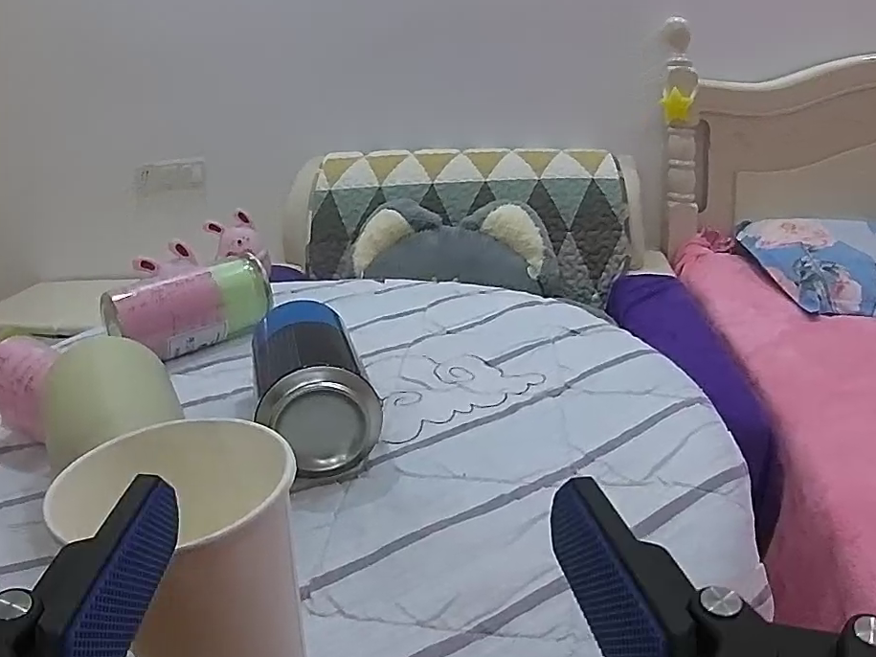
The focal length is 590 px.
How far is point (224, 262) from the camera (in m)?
0.478
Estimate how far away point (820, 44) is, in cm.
90.9
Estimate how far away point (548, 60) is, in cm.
114.6
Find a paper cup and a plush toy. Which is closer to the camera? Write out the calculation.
Paper cup: pixel (220, 637), depth ~ 13.1 cm
Plush toy: pixel (503, 248), depth ~ 102.6 cm
Depths: 13.1 < 102.6
Closer to the camera: paper cup
